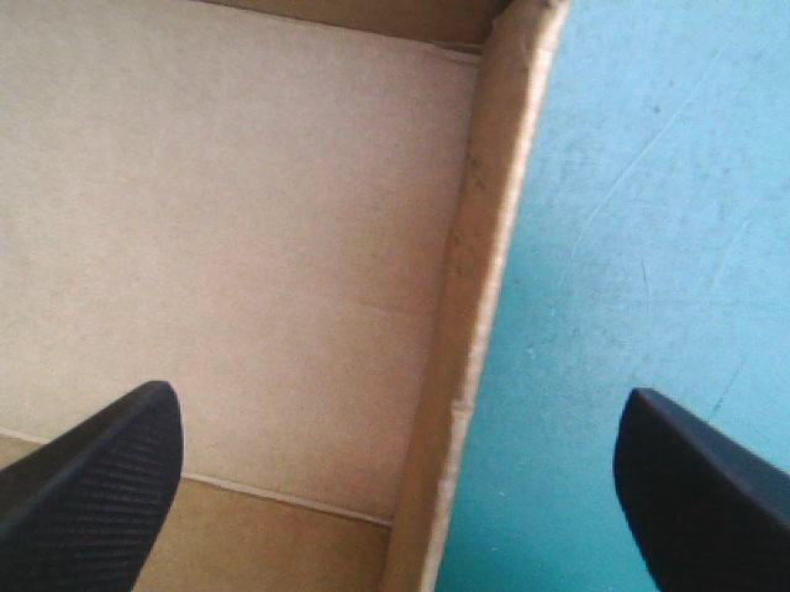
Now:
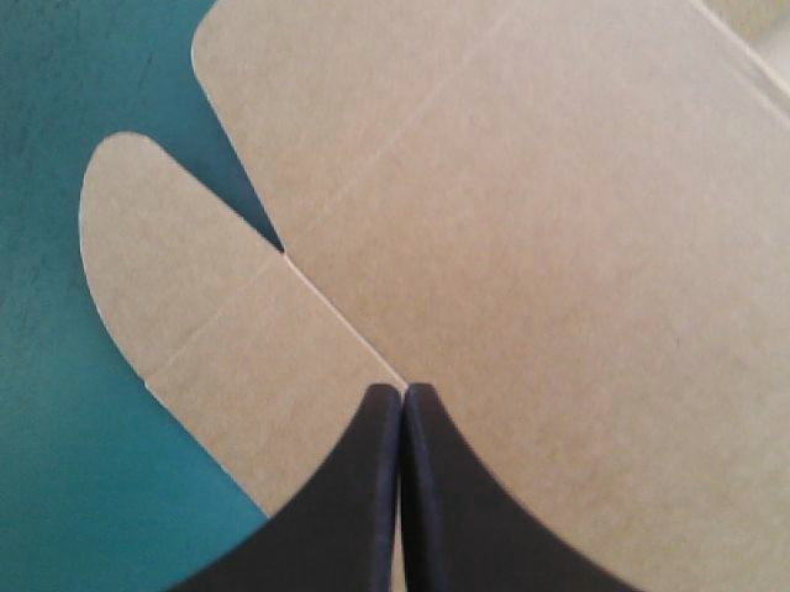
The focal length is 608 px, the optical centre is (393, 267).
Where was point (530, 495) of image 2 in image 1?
out of view
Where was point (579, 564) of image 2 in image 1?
on the gripper
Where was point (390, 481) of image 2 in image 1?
on the gripper
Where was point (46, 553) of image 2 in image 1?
out of view
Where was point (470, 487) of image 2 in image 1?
on the gripper
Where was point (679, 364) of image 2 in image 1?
out of view
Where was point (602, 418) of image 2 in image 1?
out of view
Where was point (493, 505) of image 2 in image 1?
on the gripper
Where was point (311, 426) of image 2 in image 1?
out of view
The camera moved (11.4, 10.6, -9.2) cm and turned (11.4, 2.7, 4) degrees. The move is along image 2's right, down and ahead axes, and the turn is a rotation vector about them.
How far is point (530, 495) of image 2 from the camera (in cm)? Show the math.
Match in image 1: out of view, so can't triangulate
Estimated depth: about 26.2 cm
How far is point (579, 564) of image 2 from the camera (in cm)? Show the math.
Match in image 1: it moves with the camera, so can't triangulate
Estimated depth: about 6.5 cm
